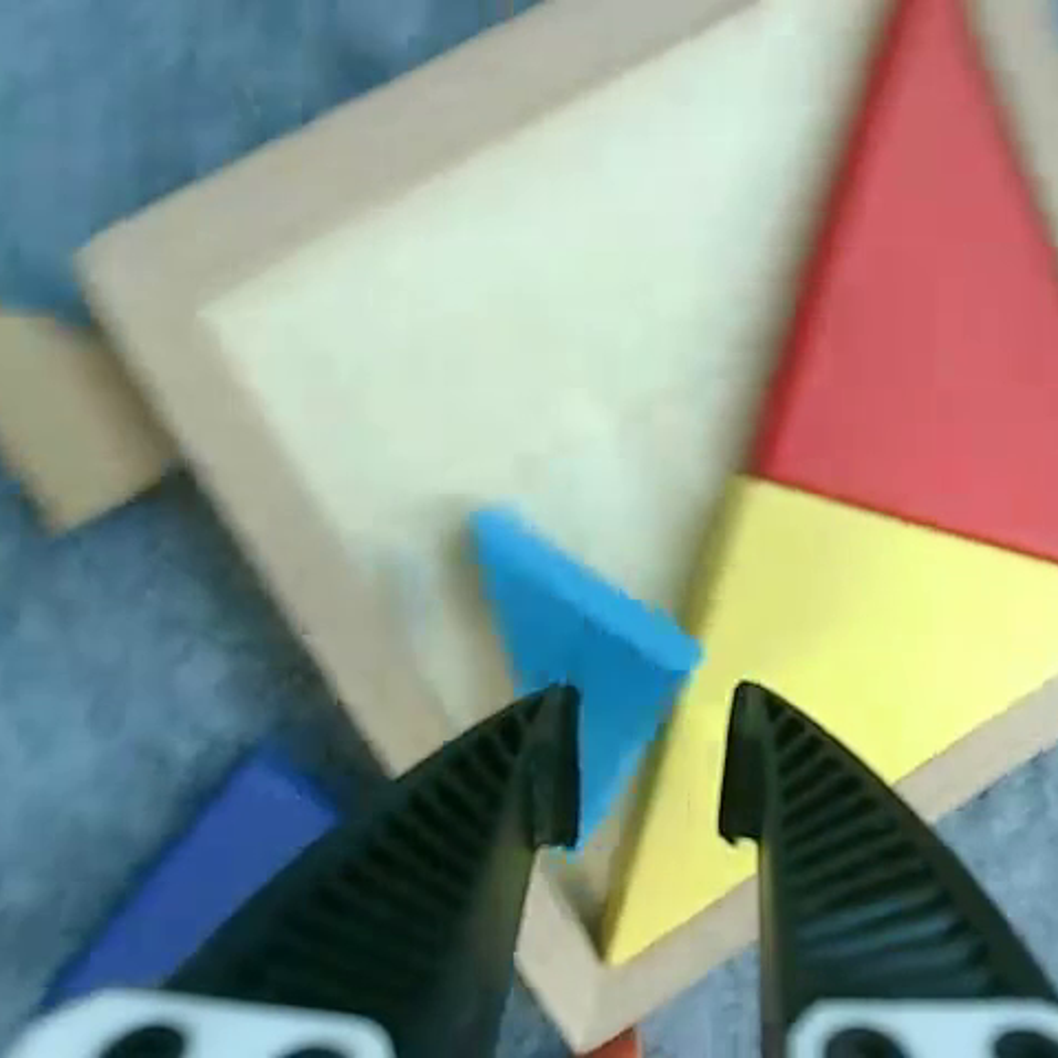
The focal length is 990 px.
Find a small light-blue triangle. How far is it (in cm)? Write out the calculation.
Position in the image: (567, 627)
Edge pixels: (516, 682), (668, 617)
Apparent size = sqrt((668 - 516)^2 + (682 - 617)^2) = 165 px
Actual size: about 2.3 cm
Distance = focal length * actual size / apparent size = 990 * 2.3 / 165 = 13.8 cm
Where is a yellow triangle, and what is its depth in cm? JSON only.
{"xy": [900, 629], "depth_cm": 14.1}
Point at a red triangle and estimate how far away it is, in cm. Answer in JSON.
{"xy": [940, 397], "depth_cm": 13.8}
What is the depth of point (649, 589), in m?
0.14
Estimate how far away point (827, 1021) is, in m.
0.07
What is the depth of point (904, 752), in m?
0.14
